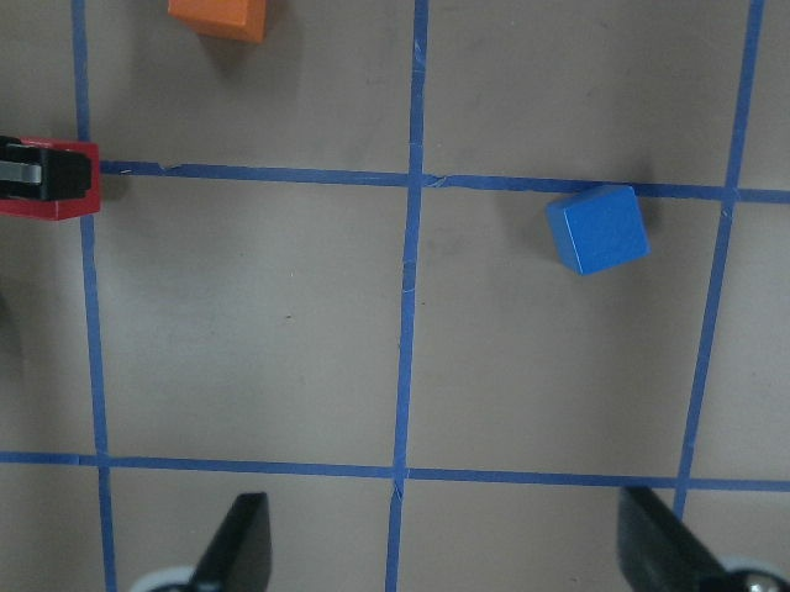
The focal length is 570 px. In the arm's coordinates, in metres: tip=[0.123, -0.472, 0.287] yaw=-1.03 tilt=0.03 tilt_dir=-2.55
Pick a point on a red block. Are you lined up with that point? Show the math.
Red block: pixel (64, 210)
Where the gripper would land: (413, 318)
Gap right in the image ≈ -0.220 m
Gap up in the image ≈ 0.089 m
Image right, in the arm's axes = (cos(yaw), sin(yaw)) = (cos(-1.03), sin(-1.03)) = (0.515, -0.857)
Image up, in the arm's axes = (-sin(yaw), cos(yaw)) = (0.857, 0.515)
Move = gap right × image right + gap up × image up = -0.220 × (0.515, -0.857) + 0.089 × (0.857, 0.515) = (-0.037, 0.234) m
Target = tip + move = (0.123, -0.472) + (-0.037, 0.234) = (0.086, -0.238) m
Distance to move = √((-0.037)² + 0.234²) = 0.237 m
Lined up (within 0.02 m)? 0.237 ≥ 0.02, so no
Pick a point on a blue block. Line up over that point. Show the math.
Blue block: pixel (599, 230)
Where the gripper would land: (413, 318)
Gap right in the image ≈ 0.125 m
Gap up in the image ≈ 0.067 m
Image right, in the arm's axes = (cos(yaw), sin(yaw)) = (cos(-1.03), sin(-1.03)) = (0.515, -0.857)
Image up, in the arm's axes = (-sin(yaw), cos(yaw)) = (0.857, 0.515)
Move = gap right × image right + gap up × image up = 0.125 × (0.515, -0.857) + 0.067 × (0.857, 0.515) = (0.122, -0.073) m
Target = tip + move = (0.123, -0.472) + (0.122, -0.073) = (0.245, -0.545) m
Distance to move = √(0.122² + (-0.073)²) = 0.142 m
Lined up already (within 0.02 m)? 0.142 ≥ 0.02, so no
